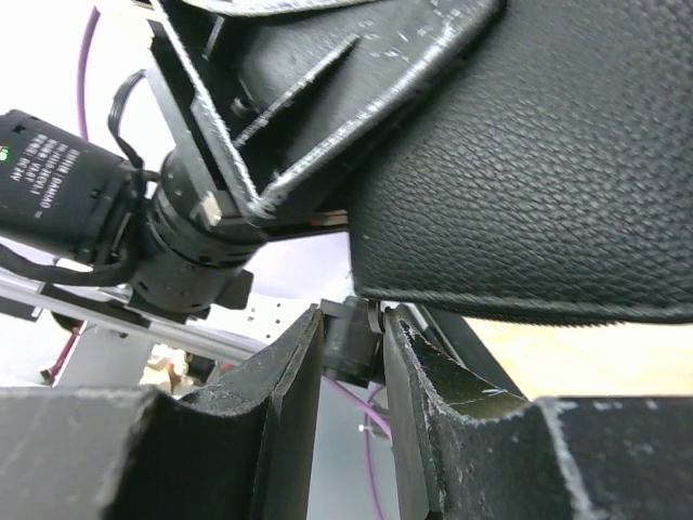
The camera is separated from the point at (x=149, y=75) by 15.3 cm.
The estimated distance from the point at (x=479, y=262) to the point at (x=252, y=269) is 66.5 cm.
The distance from the camera to the point at (x=492, y=275) comes out to 10.0 cm.
From the viewpoint of this photo, the point at (x=479, y=262) is 10.2 cm away.
Seen from the camera, the point at (x=252, y=269) lies at a depth of 73.4 cm.
